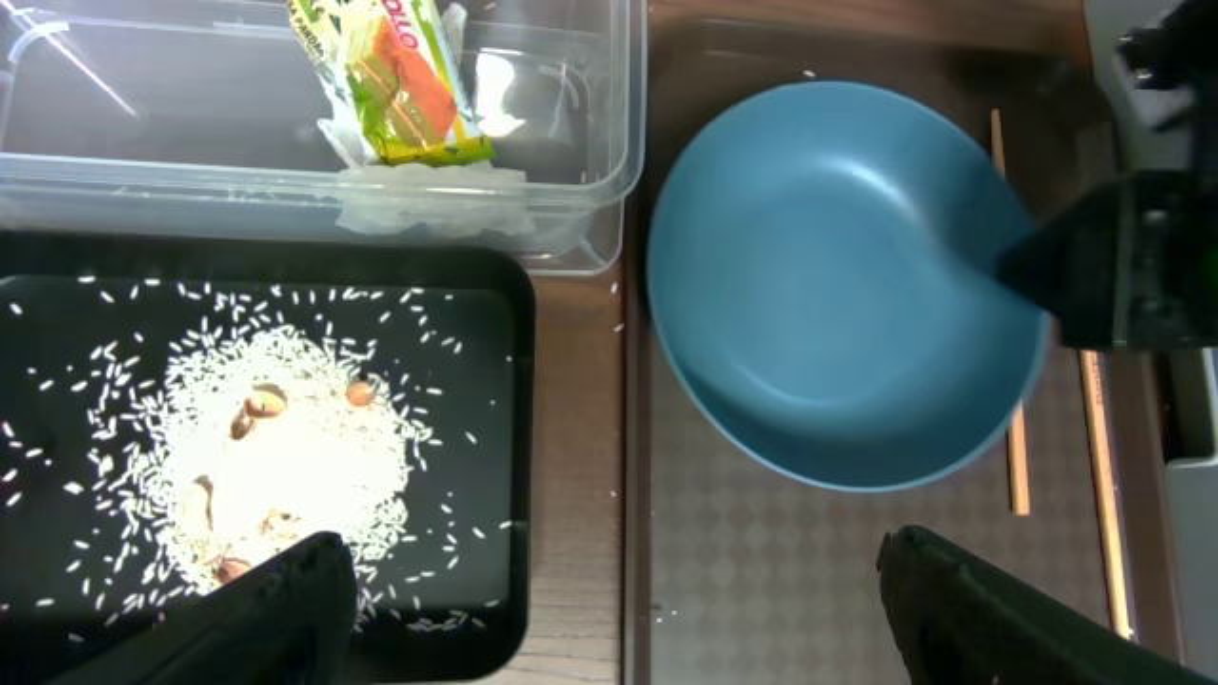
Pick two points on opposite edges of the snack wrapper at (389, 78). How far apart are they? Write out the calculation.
True size ≈ 5.6 cm
Endpoints: (330, 97), (454, 59)
Size in the image = √((454 - 330)² + (97 - 59)²) = 130 px
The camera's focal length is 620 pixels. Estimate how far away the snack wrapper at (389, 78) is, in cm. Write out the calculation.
Distance from the camera = focal length · true size / size in the image = 620 · 5.6 / 130 = 26.7 cm
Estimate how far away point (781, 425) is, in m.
0.32
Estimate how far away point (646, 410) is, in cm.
32.0
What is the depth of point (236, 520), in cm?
28.5
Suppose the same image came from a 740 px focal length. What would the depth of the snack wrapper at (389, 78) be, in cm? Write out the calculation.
Distance from the camera = focal length · true size / size in the image = 740 · 5.6 / 130 = 31.9 cm
